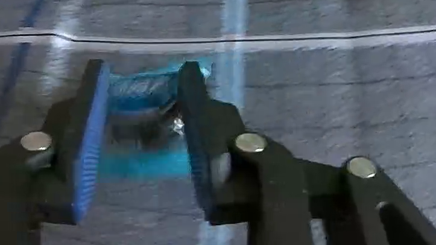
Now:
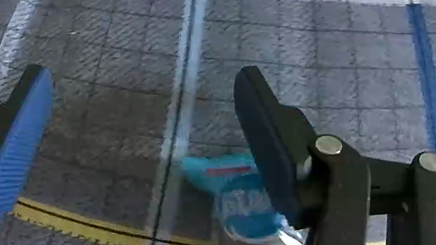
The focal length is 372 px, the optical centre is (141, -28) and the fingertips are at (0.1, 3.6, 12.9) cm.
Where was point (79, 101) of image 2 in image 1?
[115, 184]
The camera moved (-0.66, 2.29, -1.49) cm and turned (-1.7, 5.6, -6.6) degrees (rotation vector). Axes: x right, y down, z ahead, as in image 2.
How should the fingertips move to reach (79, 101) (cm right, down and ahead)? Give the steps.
Match in image 1: (115, 184)
Lens distortion: too large to triangulate
Depth by eye ≈ 13.9 cm
Right of the camera ≈ -2.4 cm
Down from the camera ≈ 5.1 cm
Offset = (right, down, depth) - fingertips = (-2.4, 5.1, 13.9) - (0.1, 3.6, 12.9) = (-2.5, 1.5, 1.0) cm
Would the fingertips close on that exact spot? maybe
